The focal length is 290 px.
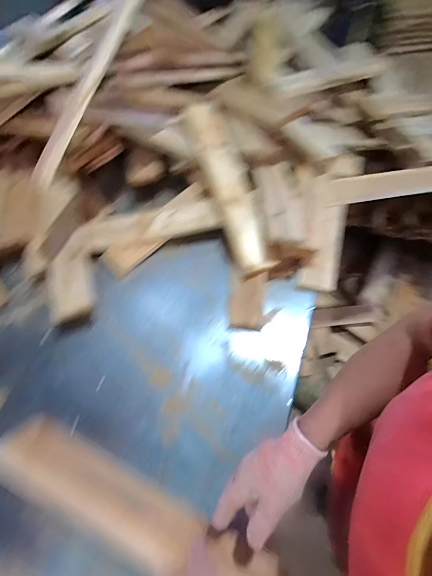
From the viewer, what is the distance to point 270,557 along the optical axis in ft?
1.480

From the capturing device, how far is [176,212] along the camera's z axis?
0.756 meters

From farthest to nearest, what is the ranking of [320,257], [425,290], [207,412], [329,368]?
[425,290], [329,368], [320,257], [207,412]

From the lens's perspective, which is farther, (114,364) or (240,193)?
(240,193)

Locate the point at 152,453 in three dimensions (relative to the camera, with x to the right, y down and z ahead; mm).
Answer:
(-116, 301, 531)

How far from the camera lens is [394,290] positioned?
158.5 centimetres

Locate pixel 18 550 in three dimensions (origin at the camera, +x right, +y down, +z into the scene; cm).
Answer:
(-33.6, 44.6, 49.7)

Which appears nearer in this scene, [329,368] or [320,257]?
[320,257]

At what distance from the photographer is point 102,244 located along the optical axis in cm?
73.2

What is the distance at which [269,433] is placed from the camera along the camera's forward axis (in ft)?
1.833

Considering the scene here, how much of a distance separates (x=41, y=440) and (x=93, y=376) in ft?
0.497

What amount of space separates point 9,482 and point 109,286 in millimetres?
408

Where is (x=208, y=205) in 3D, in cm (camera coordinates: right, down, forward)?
(-1.9, -21.1, 74.7)

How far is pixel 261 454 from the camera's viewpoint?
0.392 metres

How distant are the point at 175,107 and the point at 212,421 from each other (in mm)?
817

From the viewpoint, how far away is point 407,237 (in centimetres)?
148.2

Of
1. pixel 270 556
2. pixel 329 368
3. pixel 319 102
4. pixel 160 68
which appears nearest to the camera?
pixel 270 556

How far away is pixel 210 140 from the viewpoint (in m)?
0.798

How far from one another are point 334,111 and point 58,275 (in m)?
1.010

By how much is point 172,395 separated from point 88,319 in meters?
0.276

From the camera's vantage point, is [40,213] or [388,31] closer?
[40,213]

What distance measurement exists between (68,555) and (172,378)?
333mm

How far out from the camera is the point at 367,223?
1.443 m
